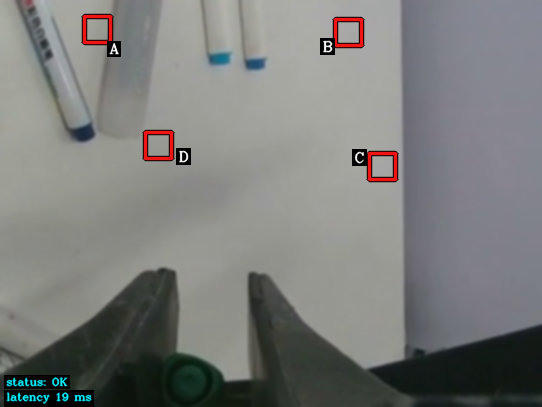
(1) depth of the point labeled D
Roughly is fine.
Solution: about 32 centimeters
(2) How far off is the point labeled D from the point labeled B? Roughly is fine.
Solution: about 27 centimeters
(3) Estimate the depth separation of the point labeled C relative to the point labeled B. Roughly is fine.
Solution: about 10 centimeters
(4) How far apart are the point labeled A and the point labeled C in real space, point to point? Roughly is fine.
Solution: about 41 centimeters
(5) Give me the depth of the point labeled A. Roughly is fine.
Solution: about 28 centimeters
